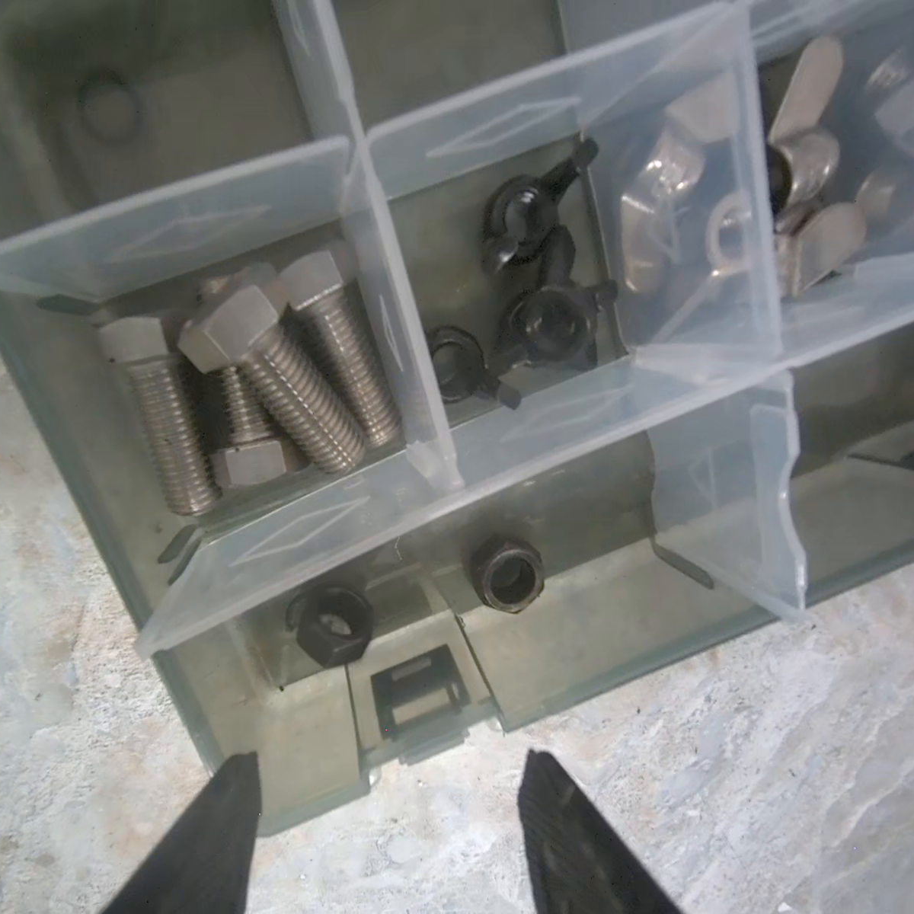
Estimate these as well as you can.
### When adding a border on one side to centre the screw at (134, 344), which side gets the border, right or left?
left

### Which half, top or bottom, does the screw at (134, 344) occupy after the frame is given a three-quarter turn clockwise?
bottom

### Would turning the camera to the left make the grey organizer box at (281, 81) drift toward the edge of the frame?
no

